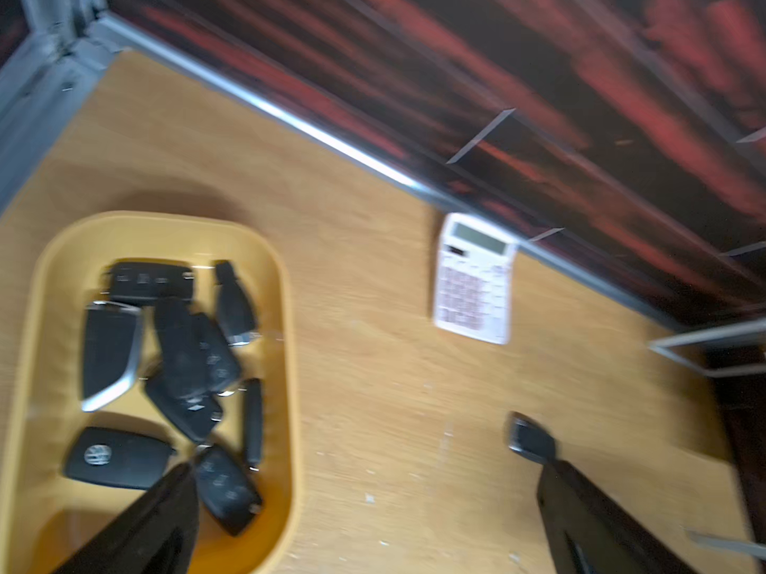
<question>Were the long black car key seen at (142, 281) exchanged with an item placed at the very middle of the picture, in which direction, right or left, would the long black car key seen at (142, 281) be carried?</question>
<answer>Right</answer>
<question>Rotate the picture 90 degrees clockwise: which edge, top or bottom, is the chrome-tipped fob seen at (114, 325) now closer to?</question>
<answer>Top</answer>
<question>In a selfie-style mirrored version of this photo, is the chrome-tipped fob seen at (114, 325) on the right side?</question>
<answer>Yes</answer>
